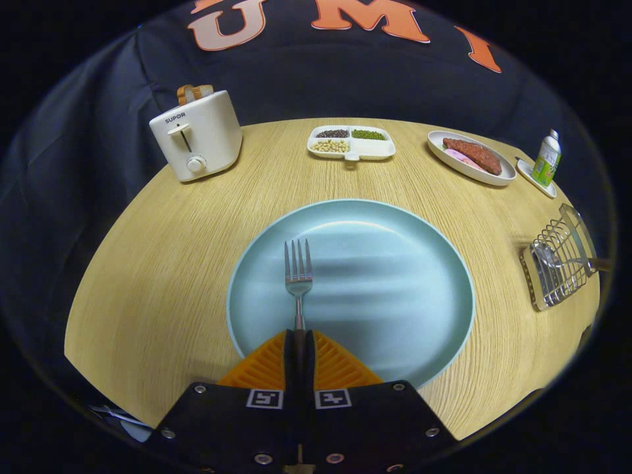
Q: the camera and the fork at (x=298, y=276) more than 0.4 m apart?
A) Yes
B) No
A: B
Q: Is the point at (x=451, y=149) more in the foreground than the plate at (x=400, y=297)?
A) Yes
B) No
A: B
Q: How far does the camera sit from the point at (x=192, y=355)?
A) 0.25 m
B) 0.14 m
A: B
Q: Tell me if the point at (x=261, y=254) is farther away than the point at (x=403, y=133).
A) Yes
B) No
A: B
